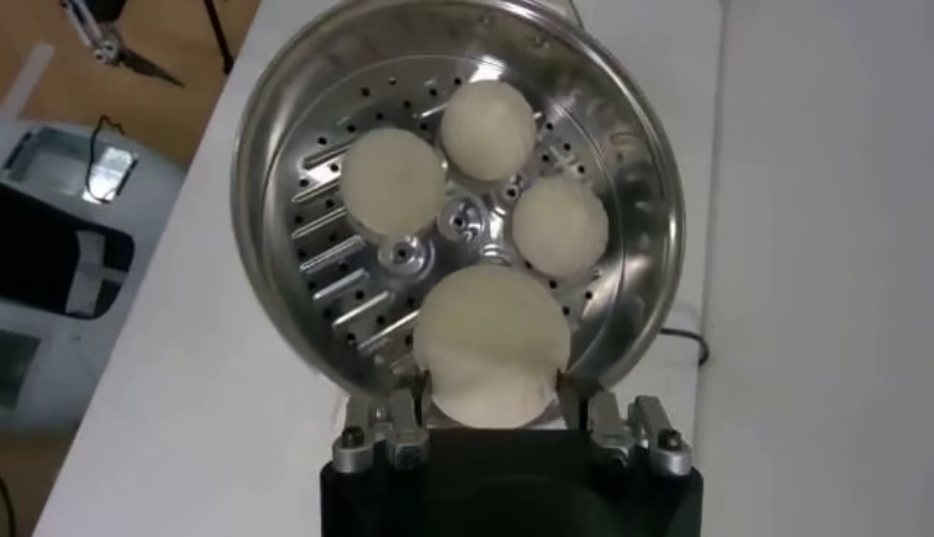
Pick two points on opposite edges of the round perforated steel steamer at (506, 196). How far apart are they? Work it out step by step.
Real size ≈ 29.5 cm
Edges: (232, 196), (680, 196)
Size in pixels = 680 - 232 = 448 px
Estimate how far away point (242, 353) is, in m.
0.445
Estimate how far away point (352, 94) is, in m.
0.369
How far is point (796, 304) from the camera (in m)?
0.549
